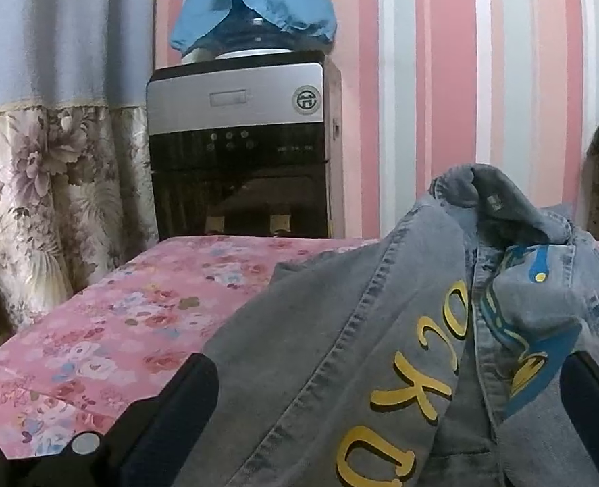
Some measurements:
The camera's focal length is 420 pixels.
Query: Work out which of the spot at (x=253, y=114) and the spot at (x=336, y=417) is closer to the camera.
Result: spot at (x=336, y=417)
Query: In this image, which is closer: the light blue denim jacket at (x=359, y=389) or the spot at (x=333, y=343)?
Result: light blue denim jacket at (x=359, y=389)
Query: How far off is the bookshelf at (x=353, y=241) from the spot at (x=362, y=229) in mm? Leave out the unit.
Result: Not in view
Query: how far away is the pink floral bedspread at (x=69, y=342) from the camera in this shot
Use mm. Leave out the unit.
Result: 361
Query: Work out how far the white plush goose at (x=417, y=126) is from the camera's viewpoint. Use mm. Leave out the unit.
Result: Can't see any white plush goose
